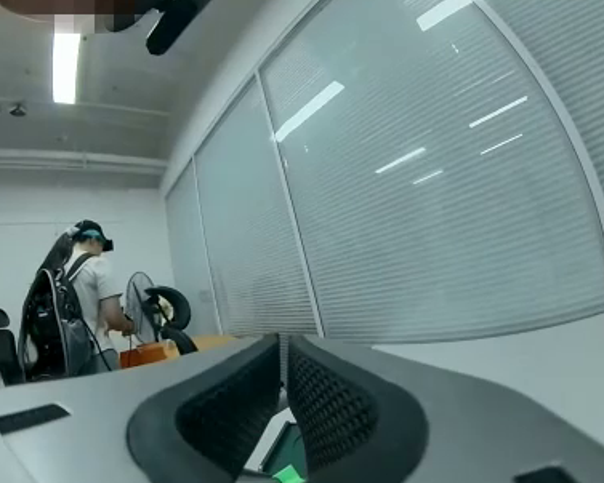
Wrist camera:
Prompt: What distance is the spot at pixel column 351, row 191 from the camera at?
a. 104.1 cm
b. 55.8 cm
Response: a.

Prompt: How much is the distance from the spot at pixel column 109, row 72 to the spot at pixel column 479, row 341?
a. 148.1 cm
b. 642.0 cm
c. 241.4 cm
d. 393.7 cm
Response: d.

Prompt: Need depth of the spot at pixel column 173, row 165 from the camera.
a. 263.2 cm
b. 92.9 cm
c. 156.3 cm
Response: a.

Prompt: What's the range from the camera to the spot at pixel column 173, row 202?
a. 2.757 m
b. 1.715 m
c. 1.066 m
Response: a.

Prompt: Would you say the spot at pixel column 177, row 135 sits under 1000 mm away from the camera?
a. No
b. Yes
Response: a.

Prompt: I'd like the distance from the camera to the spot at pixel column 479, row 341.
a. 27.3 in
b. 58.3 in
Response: a.

